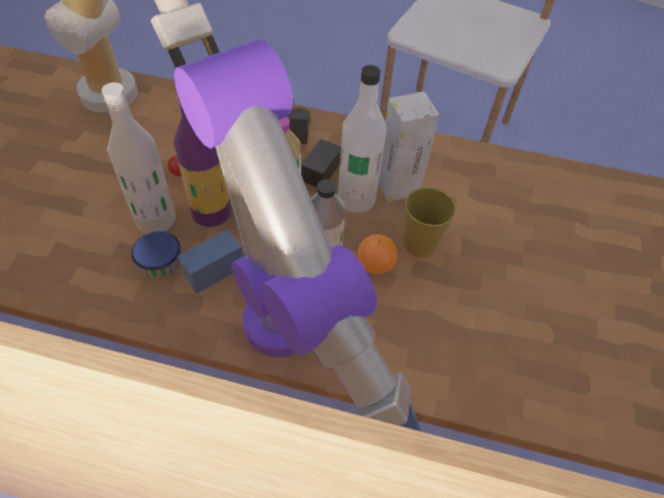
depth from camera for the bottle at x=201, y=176 The camera is 96.4 cm from the bottle at x=201, y=176.
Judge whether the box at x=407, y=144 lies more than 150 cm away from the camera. no
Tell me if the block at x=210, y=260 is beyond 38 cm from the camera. yes
